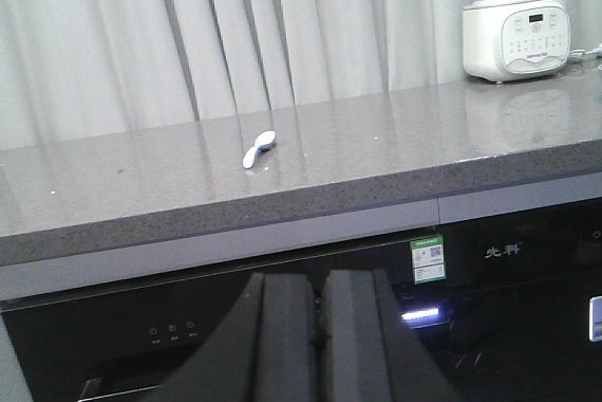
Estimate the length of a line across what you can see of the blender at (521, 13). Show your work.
Physical span ≈ 21.4 cm
Edge pixels: (463, 13), (566, 13)
Apparent span = 566 - 463 = 103 px
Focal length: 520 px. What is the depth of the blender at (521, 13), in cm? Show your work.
Depth = focal length * physical span / apparent span = 520 * 21.4 / 103 = 108.0 cm
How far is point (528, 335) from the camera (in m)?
0.785
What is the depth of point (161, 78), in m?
1.261
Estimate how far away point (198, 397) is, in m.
0.074
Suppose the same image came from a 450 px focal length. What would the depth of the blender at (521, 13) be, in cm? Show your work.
Depth = focal length * physical span / apparent span = 450 * 21.4 / 103 = 93.5 cm
